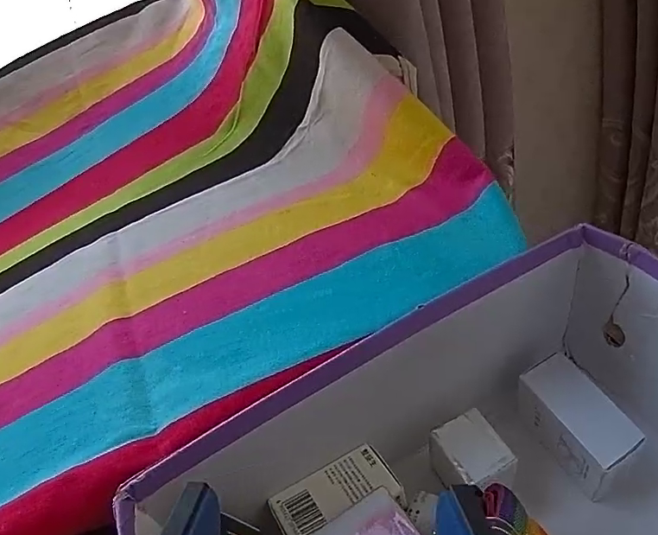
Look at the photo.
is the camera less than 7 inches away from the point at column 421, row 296 nope
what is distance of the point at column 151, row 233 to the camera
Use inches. about 16.0 inches
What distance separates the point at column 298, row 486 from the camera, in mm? about 280 millimetres
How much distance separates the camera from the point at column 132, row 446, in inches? about 9.4 inches
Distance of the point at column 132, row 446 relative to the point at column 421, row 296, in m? about 0.170 metres
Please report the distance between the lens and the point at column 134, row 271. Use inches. about 14.6 inches
